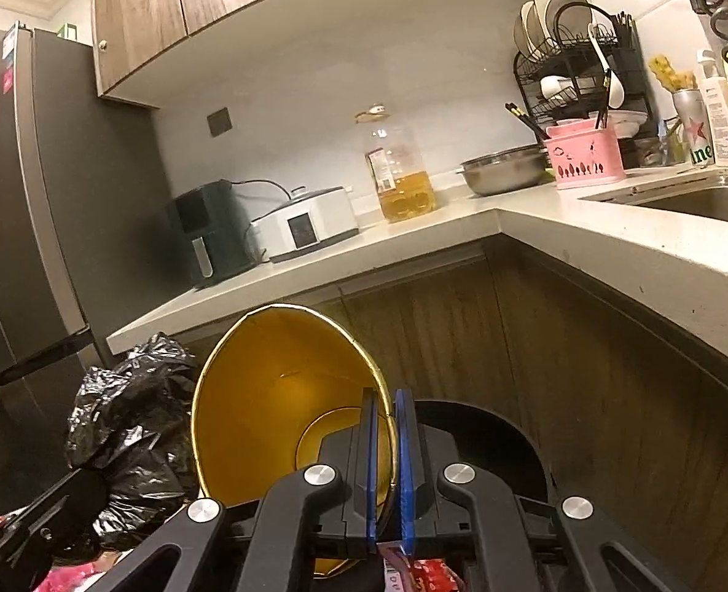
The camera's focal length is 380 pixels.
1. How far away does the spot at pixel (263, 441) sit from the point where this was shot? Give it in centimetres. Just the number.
12.0
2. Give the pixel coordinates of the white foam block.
Can't see any white foam block.
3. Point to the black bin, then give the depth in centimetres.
(487, 430), 23.5 centimetres
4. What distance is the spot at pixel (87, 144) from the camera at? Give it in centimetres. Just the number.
85.1
